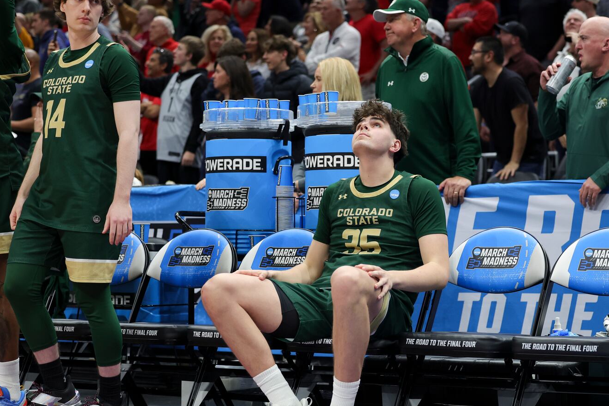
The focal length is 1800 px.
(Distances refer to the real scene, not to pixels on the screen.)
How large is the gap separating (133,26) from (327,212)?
17.1 meters

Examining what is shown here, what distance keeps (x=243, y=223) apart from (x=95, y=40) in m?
2.51

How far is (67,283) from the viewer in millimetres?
11656

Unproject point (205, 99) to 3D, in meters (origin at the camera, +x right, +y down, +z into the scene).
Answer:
(-0.89, -0.93, 16.27)

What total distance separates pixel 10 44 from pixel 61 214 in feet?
3.79

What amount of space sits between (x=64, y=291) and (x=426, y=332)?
150 inches

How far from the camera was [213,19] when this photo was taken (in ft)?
72.8

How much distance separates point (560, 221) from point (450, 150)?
1.15 meters

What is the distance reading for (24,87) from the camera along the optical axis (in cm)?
1773

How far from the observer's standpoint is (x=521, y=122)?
14.3m

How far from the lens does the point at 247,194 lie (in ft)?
35.1

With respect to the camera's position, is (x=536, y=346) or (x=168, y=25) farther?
(x=168, y=25)

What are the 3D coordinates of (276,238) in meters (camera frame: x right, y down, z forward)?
(-0.15, 0.20, 10.00)

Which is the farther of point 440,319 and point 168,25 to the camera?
point 168,25

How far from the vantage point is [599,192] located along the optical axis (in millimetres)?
9639

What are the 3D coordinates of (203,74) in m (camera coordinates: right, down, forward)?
(-0.95, -1.20, 16.96)

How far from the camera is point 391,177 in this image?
876 centimetres

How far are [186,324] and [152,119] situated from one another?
30.2 ft

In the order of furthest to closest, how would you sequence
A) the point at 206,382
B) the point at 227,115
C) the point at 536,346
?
the point at 227,115 → the point at 206,382 → the point at 536,346

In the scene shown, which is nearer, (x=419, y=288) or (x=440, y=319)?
(x=419, y=288)

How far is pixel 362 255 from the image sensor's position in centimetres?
848

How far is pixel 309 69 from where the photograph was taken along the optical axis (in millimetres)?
17961

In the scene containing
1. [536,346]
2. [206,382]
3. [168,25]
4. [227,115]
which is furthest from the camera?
[168,25]
